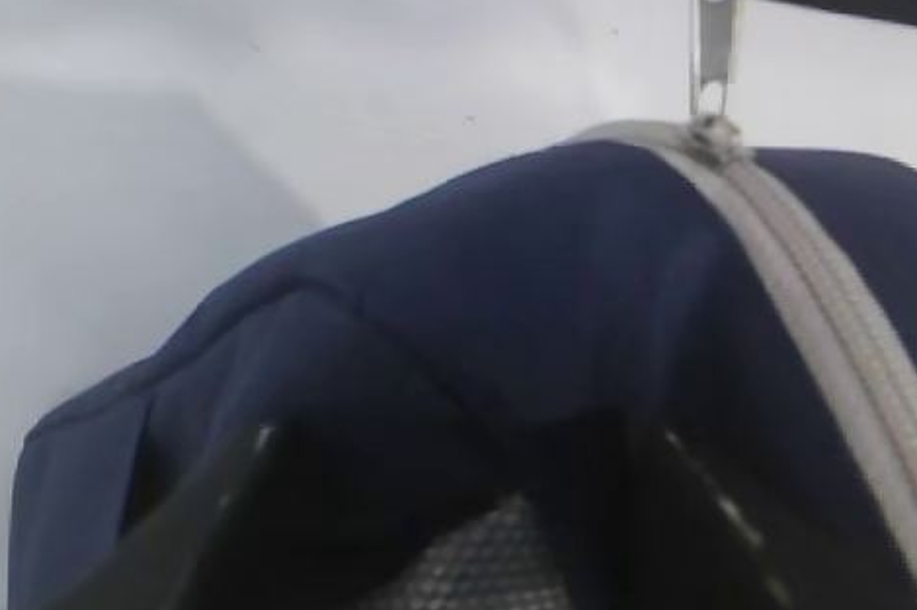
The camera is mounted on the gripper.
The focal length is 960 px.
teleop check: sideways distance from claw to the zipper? right by 4.6 centimeters
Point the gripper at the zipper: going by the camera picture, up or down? up
